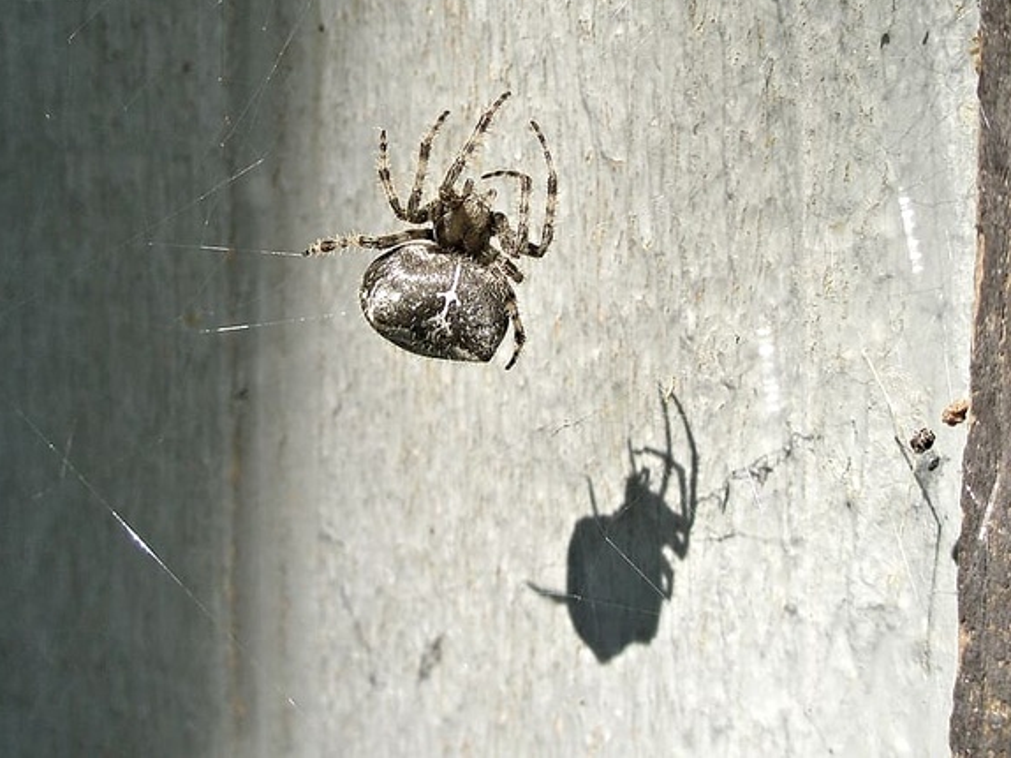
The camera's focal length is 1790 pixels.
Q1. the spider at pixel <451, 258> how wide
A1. ~1.9 cm

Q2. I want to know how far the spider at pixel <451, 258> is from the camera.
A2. ~17.3 cm

